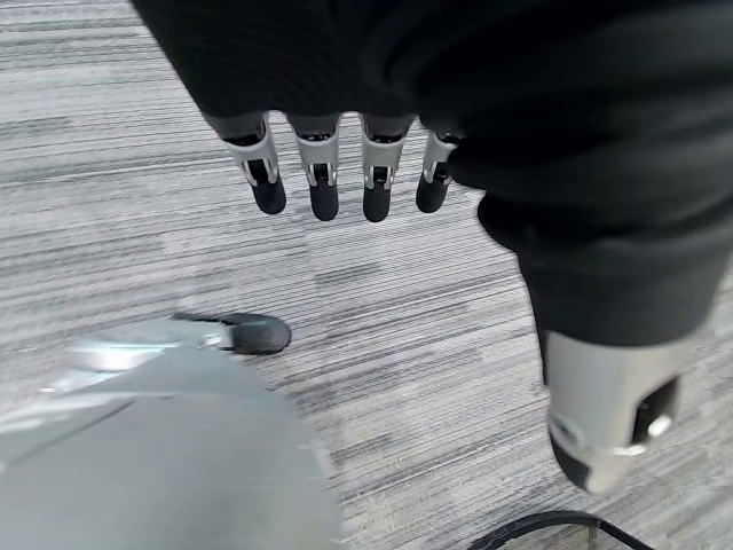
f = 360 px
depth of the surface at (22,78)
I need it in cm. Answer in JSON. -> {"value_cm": 49.8}
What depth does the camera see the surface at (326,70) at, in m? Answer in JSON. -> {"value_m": 0.071}
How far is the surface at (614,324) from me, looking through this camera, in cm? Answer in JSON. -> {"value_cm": 6.1}
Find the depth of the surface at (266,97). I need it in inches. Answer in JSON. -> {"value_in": 3.3}
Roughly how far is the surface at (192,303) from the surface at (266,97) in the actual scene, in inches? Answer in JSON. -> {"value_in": 21.0}
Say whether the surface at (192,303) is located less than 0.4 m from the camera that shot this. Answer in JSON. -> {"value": false}
